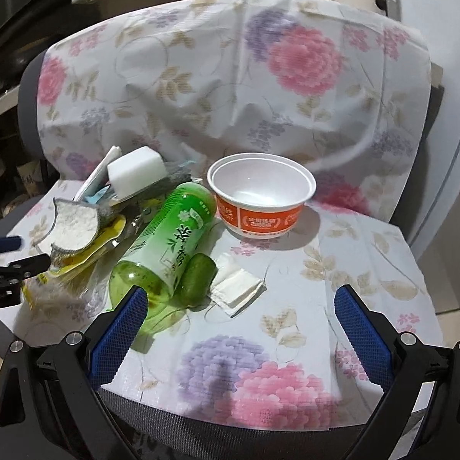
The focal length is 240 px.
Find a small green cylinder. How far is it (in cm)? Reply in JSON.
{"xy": [198, 276], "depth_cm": 24.1}
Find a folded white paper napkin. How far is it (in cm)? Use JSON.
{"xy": [238, 288], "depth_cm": 25.2}
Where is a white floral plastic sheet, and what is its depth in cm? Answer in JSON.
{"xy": [277, 364], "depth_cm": 19.3}
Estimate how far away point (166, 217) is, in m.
0.25
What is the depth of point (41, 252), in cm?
25.3
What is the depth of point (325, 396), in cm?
16.3
